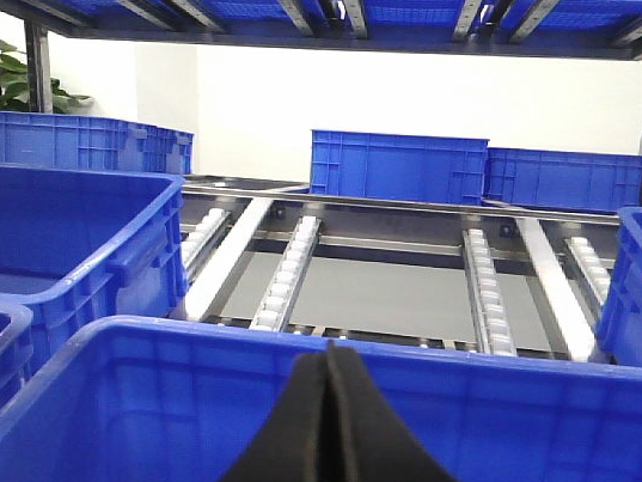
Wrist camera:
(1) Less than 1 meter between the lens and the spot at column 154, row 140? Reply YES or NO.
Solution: NO
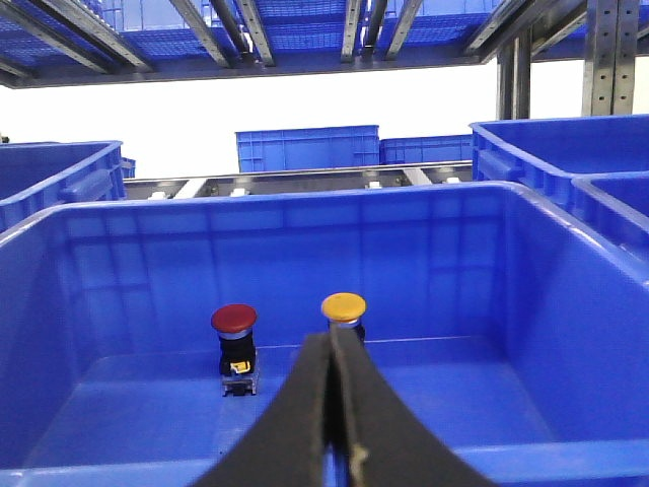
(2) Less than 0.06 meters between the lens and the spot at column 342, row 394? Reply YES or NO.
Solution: NO
